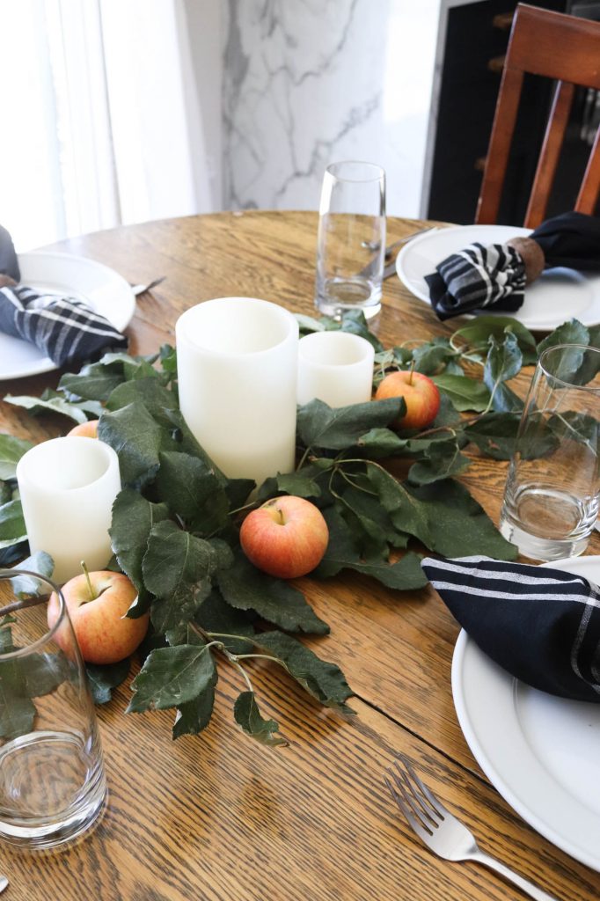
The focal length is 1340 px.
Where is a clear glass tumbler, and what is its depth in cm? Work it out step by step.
Location: (350, 238)
Edge pixels: (347, 309), (354, 161)
Apparent span = √((354 - 347)² + (309 - 161)²) = 148 px
Real span ≈ 15.1 cm
Distance = focal length · real span / apparent span = 1340 · 15.1 / 148 = 136.7 cm
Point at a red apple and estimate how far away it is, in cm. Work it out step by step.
Location: (100, 616)
Edge pixels: (74, 578), (127, 655)
Apparent span = √((127 - 74)² + (655 - 578)²) = 93 px
Real span ≈ 6.8 cm
Distance = focal length · real span / apparent span = 1340 · 6.8 / 93 = 98.0 cm
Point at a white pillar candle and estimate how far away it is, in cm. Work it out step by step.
Location: (240, 384)
Edge pixels: (226, 297), (257, 483)
Apparent span = √((257 - 226)² + (483 - 297)²) = 189 px
Real span ≈ 15.2 cm
Distance = focal length · real span / apparent span = 1340 · 15.2 / 189 = 107.8 cm
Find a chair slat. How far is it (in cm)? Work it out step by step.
Location: (550, 155)
Edge pixels: (531, 227), (566, 83)
Apparent span = √((566 - 531)² + (227 - 83)²) = 148 px
Real span ≈ 18.9 cm
Distance = focal length · real span / apparent span = 1340 · 18.9 / 148 = 171.1 cm
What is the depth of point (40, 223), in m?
2.327
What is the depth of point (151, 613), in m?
0.961
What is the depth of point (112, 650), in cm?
97.6
